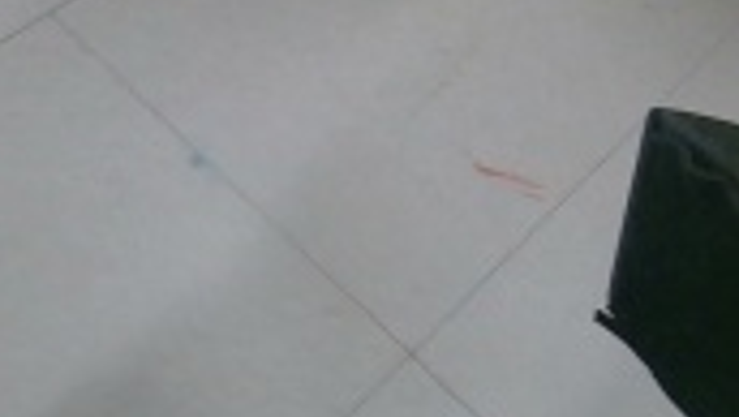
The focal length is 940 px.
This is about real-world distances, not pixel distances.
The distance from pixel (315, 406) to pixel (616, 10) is 113 mm.
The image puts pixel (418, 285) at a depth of 164 mm.
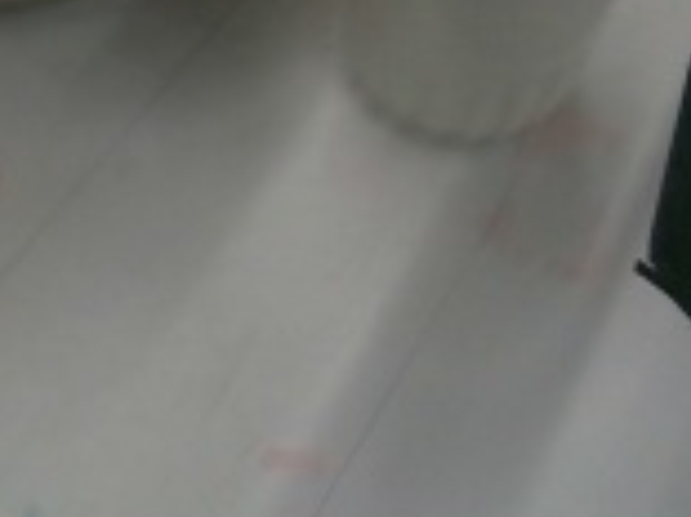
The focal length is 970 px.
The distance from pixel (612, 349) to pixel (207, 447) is 95 mm.
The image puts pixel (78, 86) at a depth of 254 mm.
